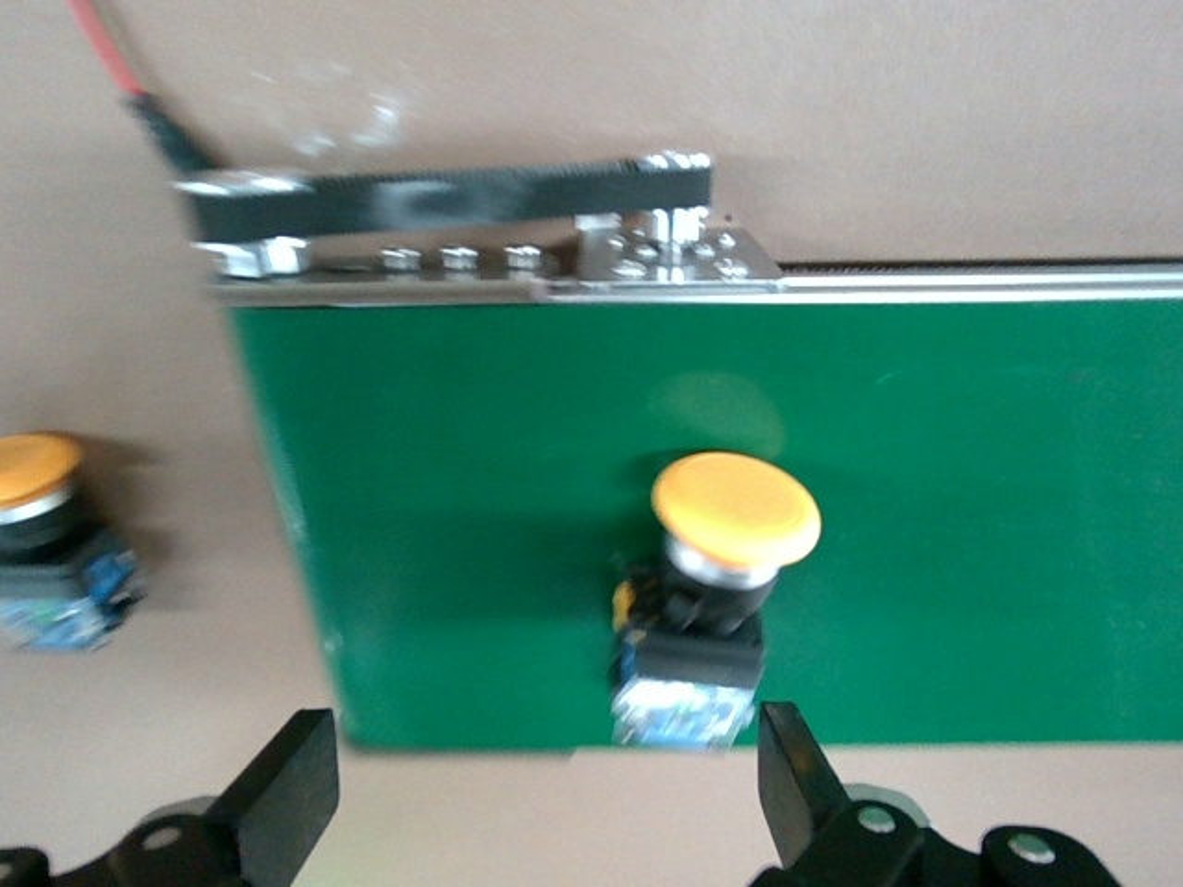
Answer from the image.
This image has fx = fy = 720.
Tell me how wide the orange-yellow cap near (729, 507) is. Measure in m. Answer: around 0.028 metres
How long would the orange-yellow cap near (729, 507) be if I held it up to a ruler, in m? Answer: around 0.040 metres
